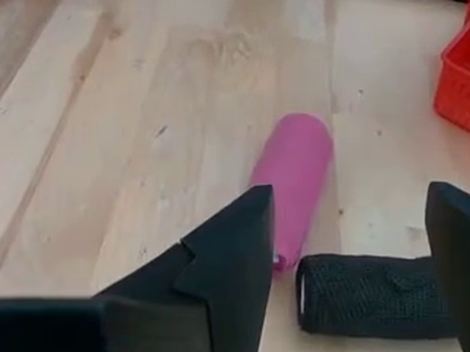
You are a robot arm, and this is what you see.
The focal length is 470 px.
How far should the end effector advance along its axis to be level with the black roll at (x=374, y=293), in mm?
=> 101 millimetres
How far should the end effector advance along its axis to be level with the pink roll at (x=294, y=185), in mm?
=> 155 millimetres
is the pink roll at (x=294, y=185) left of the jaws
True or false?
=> true
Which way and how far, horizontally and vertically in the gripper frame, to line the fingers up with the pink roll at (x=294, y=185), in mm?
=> left 17 millimetres, down 77 millimetres
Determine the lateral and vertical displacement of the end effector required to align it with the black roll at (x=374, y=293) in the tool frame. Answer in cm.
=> right 2.5 centimetres, down 11.1 centimetres
